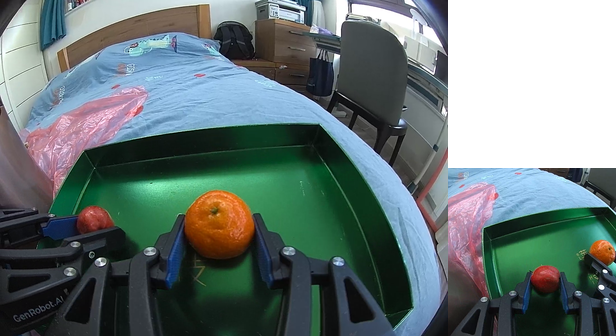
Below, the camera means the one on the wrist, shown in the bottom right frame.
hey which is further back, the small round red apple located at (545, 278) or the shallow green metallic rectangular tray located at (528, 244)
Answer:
shallow green metallic rectangular tray
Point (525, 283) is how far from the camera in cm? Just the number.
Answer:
9.5
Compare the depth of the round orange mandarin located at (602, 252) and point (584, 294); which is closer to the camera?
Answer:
point (584, 294)
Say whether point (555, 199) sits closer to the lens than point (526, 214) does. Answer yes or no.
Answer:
no
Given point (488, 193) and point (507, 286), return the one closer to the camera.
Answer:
point (507, 286)
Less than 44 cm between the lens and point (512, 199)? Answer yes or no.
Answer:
yes
